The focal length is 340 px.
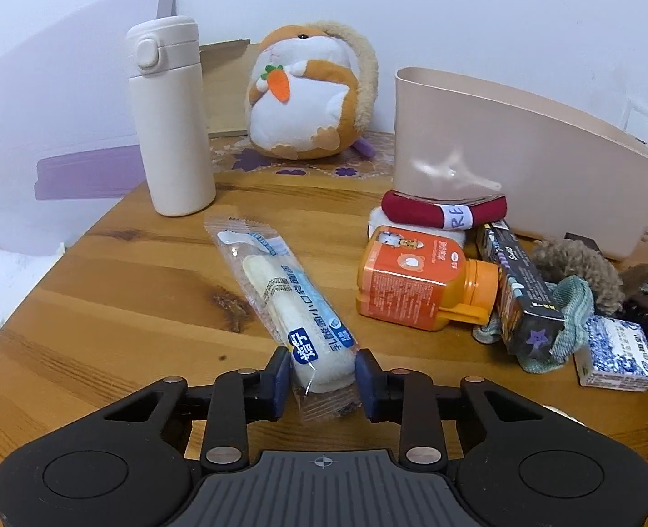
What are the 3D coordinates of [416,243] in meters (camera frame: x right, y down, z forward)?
(0.055, -0.012, 0.196)

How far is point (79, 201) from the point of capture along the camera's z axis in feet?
1.732

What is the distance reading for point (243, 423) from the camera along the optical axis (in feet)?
0.233

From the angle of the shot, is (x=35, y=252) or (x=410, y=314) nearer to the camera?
(x=410, y=314)

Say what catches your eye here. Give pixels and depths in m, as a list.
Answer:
- bottle (416,283): 0.173 m
- snack packet (280,292): 0.162 m
- desk (112,296): 0.209 m
- plush hamster (311,96): 0.321 m
- flask (171,114): 0.234 m

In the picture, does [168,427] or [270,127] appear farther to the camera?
[270,127]

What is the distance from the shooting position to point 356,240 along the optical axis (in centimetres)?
26.6

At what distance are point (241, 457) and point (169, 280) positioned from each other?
193mm

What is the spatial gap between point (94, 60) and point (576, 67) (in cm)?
79.6

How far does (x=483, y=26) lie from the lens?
37.1cm

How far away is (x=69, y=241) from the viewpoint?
0.580 m

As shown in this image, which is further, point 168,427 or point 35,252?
point 35,252

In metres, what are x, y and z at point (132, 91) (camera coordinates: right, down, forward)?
(-0.155, -0.141, 0.217)

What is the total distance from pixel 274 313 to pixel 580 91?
591 millimetres

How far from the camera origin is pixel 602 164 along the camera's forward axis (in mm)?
195

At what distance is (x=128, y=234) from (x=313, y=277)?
0.587 feet

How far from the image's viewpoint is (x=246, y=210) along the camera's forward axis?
30.0cm

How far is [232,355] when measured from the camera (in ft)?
0.580
